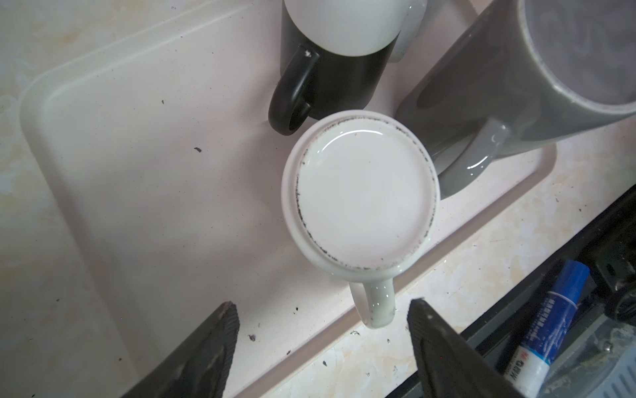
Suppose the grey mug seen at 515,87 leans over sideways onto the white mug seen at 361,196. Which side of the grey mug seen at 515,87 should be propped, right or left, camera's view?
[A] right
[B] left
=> B
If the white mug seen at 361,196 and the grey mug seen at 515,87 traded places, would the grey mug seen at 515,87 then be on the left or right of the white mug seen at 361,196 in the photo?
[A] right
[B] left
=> B
